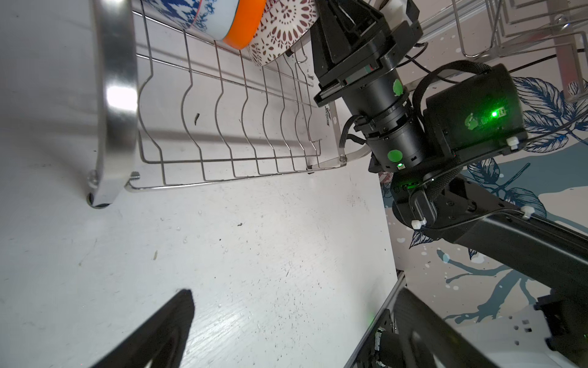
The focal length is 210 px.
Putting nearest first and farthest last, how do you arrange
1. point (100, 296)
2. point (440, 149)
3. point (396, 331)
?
point (100, 296) → point (440, 149) → point (396, 331)

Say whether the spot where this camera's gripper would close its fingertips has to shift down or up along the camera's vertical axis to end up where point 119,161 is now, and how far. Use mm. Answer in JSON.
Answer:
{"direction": "up", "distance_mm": 59}

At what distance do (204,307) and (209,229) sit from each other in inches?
3.07

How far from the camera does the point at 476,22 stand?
0.583 metres

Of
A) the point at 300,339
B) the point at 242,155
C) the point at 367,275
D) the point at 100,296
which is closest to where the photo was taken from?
the point at 100,296

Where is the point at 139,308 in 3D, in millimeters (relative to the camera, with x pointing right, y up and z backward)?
(-138, -108, -185)

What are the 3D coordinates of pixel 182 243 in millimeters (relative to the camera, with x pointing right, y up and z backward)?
(-118, -63, -220)

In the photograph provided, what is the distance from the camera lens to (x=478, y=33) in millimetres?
582

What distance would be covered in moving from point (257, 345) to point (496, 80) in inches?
14.33

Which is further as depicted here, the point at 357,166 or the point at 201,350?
the point at 357,166

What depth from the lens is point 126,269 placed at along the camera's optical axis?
182mm

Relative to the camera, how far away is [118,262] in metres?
0.179

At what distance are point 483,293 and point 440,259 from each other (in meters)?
0.127

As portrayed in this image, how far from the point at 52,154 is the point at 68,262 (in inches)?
3.08

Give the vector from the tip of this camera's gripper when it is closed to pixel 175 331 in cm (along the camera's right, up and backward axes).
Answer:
(-4.5, -0.4, 1.4)

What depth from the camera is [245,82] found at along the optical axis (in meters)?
0.313

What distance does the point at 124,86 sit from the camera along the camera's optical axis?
0.266ft

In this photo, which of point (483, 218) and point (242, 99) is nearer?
point (483, 218)

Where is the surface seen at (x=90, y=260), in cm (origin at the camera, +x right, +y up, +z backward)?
(-16.4, -6.1, -16.6)

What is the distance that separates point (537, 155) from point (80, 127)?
86.8 centimetres

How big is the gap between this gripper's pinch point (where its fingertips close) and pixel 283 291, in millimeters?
244

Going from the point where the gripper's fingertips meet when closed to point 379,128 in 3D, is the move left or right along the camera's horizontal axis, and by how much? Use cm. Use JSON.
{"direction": "right", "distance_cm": 9.1}

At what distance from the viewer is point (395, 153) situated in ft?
0.739

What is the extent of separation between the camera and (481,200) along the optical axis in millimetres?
227

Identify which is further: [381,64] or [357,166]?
[357,166]

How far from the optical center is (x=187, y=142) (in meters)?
0.238

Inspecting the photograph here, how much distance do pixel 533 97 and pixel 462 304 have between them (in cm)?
57.7
